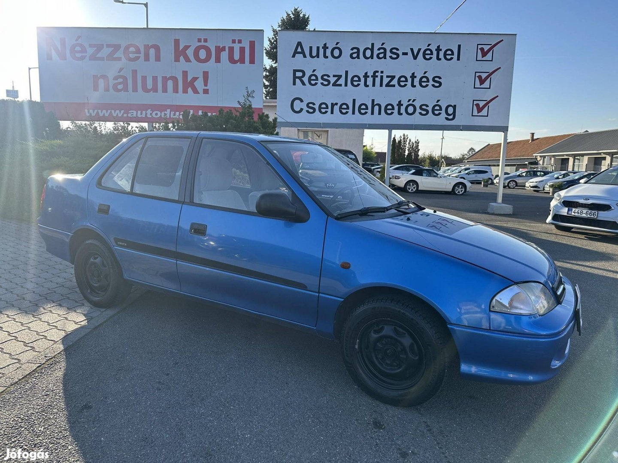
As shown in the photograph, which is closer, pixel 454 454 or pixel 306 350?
pixel 454 454

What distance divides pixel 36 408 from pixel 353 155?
17708mm

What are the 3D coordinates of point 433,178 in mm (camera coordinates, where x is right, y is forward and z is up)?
(6257, 20703, 2638)

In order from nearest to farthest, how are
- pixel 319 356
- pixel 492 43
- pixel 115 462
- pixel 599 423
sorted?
pixel 115 462 → pixel 599 423 → pixel 319 356 → pixel 492 43

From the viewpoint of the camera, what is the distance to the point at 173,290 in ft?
11.4

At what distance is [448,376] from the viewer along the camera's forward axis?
9.59 feet

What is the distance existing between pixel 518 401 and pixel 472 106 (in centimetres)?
985

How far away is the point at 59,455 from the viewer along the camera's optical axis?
210cm

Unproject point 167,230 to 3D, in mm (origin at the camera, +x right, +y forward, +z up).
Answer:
(-1143, 3324, 9)

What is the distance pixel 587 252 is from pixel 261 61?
1101 cm

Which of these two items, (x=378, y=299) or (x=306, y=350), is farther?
(x=306, y=350)

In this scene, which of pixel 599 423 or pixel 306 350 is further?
pixel 306 350

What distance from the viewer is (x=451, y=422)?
2.51 m

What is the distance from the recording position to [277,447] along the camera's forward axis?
221 cm

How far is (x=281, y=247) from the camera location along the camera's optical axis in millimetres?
2803

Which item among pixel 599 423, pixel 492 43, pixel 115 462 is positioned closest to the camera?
pixel 115 462

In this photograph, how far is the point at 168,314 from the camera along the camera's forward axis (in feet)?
13.1

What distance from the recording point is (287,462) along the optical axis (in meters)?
2.11

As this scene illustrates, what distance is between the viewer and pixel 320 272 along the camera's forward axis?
8.81ft

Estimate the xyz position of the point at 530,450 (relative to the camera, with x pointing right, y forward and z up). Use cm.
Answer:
(122, 226, -120)

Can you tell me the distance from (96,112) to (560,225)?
45.6ft

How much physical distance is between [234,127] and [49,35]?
380 inches

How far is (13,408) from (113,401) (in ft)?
1.84
